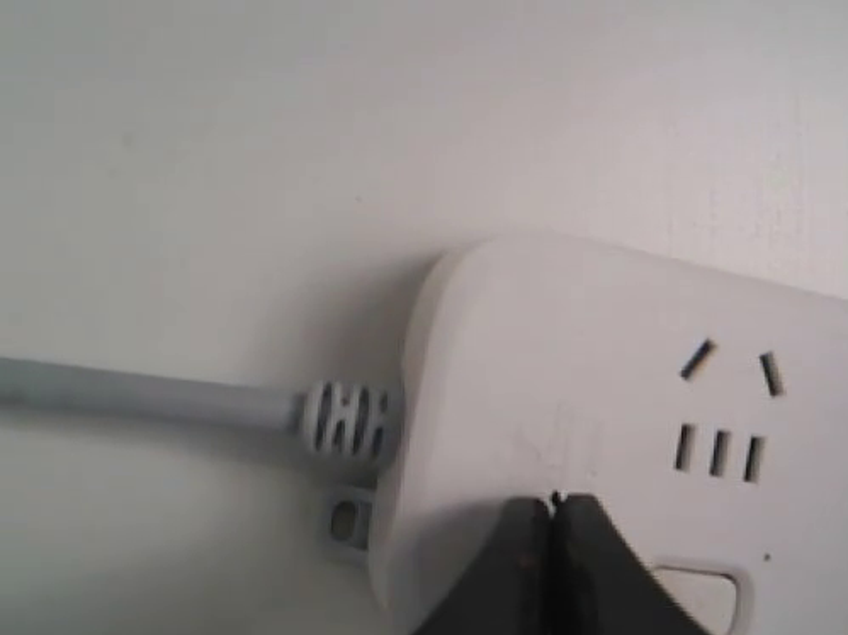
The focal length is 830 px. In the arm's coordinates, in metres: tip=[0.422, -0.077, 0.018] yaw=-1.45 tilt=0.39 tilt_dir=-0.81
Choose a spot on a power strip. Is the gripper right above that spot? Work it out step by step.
Power strip: pixel (847, 479)
Where the gripper would land: (486, 516)
Gap right in the picture: about 0.055 m
Gap up in the picture: about 0.010 m
Picture right, in the arm's axes = (cos(yaw), sin(yaw)) = (cos(-1.45), sin(-1.45)) = (0.121, -0.993)
Picture up, in the arm's axes = (-sin(yaw), cos(yaw)) = (0.993, 0.121)
Move = gap right * picture right + gap up * picture up = 0.055 * (0.121, -0.993) + 0.010 * (0.993, 0.121) = (0.017, -0.053) m
Target = tip + move = (0.422, -0.077) + (0.017, -0.053) = (0.439, -0.130) m
Length of the move = sqrt(0.017^2 + (-0.053)^2) = 0.056 m
Lined up (within 0.02 m)? 0.056 >= 0.02, so no
